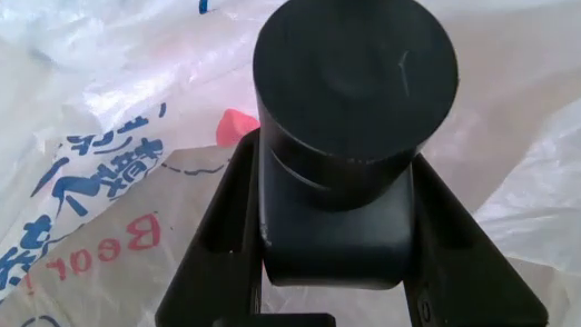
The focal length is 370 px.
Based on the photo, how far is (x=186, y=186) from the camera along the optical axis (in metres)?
0.180

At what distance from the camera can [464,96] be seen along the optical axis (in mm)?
193

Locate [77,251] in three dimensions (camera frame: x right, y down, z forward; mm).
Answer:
(-100, 42, 171)

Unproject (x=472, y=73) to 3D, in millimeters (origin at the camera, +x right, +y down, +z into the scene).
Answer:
(98, -49, 195)

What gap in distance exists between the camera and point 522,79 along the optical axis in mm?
193

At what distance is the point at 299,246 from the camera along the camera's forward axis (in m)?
0.086

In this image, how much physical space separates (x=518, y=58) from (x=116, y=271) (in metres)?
0.233

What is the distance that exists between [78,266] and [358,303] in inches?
5.24

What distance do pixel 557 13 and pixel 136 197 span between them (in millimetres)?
243

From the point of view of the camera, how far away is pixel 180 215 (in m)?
0.178

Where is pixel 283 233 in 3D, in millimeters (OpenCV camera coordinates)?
(-2, 16, 86)

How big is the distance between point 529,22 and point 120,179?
0.745 feet

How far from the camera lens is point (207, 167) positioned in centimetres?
18.3

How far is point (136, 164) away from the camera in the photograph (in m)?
0.166

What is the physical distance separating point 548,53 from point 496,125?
50 millimetres

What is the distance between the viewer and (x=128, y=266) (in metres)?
0.171

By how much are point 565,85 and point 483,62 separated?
44 mm

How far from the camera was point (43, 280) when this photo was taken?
16.8 centimetres
